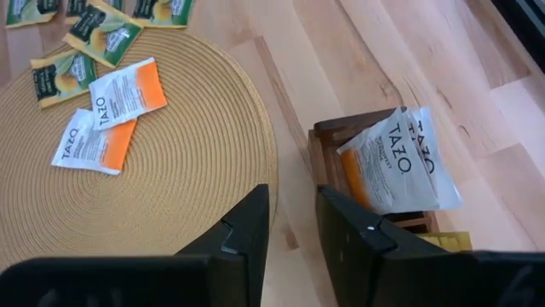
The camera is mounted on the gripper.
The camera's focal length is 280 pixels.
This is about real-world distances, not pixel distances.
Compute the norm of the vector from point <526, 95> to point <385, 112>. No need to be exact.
164 mm
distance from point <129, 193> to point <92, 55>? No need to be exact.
172 mm
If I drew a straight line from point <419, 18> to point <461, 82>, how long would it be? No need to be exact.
81 mm
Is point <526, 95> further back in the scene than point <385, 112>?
Yes
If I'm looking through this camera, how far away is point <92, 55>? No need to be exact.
321 mm
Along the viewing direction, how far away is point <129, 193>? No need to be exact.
281 mm
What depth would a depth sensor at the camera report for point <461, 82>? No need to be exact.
265 mm
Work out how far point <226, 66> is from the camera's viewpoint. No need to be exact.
301 mm
